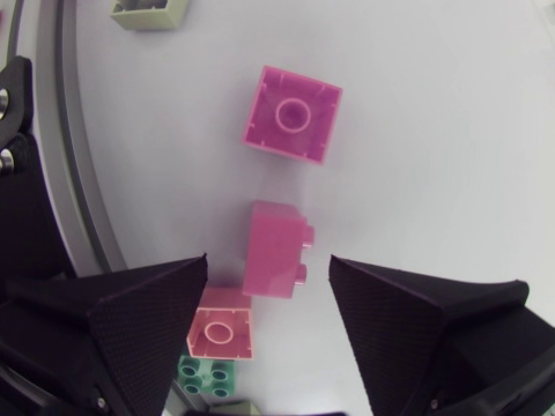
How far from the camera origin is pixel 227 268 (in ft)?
0.41

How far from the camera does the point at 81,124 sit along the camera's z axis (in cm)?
10.4

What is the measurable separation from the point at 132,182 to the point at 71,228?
0.04 m

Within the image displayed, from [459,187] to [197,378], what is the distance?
7.06 inches

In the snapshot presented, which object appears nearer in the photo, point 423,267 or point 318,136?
point 318,136

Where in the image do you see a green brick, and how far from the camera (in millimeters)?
(207, 372), 116 millimeters

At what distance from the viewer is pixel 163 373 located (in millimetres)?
69

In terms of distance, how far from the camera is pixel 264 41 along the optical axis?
105mm

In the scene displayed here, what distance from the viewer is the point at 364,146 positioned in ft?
0.38

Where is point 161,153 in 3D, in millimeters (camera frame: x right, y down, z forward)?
(-54, -25, 113)

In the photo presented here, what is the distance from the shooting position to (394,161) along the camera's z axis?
0.12m

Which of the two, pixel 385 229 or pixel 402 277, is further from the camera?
pixel 385 229

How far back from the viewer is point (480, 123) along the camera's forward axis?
117 millimetres

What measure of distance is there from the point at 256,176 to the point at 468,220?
0.13m

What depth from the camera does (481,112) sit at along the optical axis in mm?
116

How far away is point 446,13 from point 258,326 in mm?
219

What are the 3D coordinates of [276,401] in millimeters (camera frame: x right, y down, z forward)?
(0, 134, 146)

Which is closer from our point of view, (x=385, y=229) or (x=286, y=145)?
(x=286, y=145)
